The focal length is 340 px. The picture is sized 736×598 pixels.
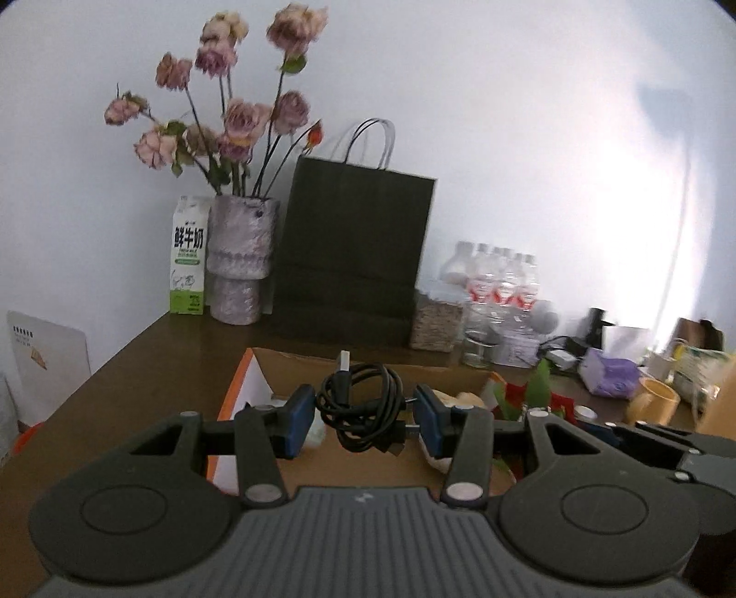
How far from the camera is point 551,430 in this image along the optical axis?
0.086 metres

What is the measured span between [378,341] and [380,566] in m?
0.618

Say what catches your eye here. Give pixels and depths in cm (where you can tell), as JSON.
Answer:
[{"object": "coiled black USB cable", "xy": [364, 407]}, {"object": "open orange cardboard box", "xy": [238, 391], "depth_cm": 32.1}, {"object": "flower", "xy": [519, 391]}]

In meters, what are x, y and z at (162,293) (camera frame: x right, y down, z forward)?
(-0.482, -0.034, 0.715)

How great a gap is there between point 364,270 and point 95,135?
77.0 centimetres

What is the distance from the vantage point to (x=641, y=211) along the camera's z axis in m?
0.733

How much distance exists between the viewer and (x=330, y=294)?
62.7cm

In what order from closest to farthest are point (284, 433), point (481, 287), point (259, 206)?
point (284, 433), point (259, 206), point (481, 287)

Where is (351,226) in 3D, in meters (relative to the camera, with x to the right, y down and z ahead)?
(-0.025, -0.144, 0.599)

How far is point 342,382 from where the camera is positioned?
0.509ft

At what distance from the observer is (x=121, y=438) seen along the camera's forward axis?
0.287 m

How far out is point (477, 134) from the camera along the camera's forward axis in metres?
0.659

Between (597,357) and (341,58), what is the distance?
83.9 centimetres

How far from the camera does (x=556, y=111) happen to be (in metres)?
0.645

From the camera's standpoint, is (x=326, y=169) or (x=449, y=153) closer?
(x=326, y=169)

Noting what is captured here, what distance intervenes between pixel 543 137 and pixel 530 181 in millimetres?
121

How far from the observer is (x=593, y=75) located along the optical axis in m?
0.609

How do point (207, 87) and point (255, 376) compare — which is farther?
point (207, 87)
